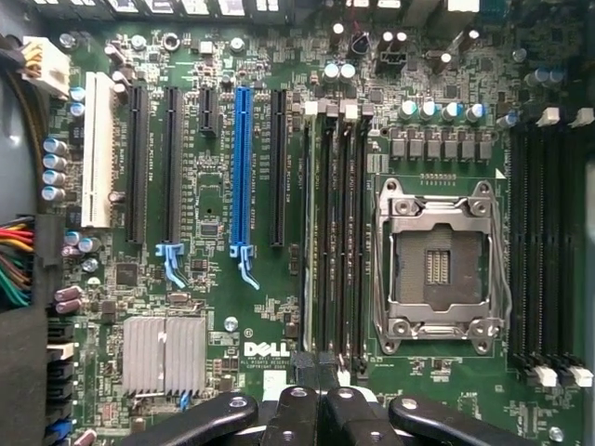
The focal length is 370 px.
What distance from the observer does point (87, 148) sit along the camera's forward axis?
0.655ft

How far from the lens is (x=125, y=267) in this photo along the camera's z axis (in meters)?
0.213

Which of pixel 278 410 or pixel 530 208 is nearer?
pixel 278 410

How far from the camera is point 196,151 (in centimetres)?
21.6

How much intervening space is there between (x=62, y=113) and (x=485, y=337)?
0.923ft

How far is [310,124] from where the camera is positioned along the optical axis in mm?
198

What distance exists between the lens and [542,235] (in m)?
0.219

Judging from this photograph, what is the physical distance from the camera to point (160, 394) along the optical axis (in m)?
0.206

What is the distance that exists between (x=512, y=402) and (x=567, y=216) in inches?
4.62

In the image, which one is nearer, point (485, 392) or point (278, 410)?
point (278, 410)

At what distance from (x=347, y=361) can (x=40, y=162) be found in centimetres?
21.2

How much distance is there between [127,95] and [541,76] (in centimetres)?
24.2

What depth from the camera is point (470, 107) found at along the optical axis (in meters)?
0.220

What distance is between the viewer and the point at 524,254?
0.217 metres

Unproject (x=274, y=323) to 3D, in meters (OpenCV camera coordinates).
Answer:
(-0.013, 0.057, 0.215)

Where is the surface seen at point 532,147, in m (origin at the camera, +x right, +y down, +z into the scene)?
(0.140, -0.048, 0.216)

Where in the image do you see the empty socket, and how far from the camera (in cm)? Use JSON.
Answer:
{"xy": [435, 264], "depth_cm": 21.7}
